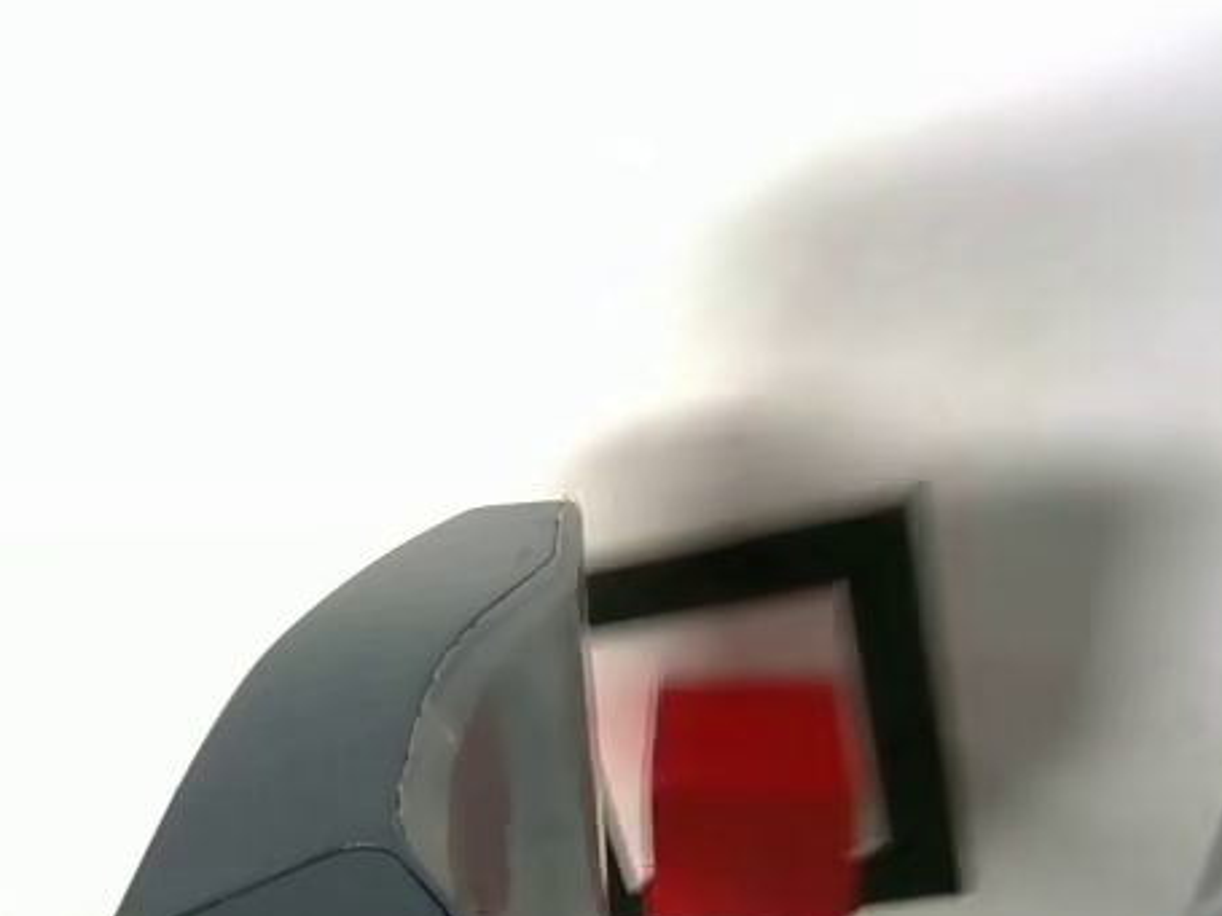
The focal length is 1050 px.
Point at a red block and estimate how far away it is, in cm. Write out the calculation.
Pixel: (756, 769)
Opposite edges: (652, 801), (859, 809)
Apparent size = √((859 - 652)² + (809 - 801)²) = 207 px
True size ≈ 3.8 cm
Distance from the camera = focal length · true size / apparent size = 1050 · 3.8 / 207 = 19.3 cm
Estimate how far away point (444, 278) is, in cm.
19.8
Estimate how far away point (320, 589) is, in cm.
23.3
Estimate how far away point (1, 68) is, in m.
0.188
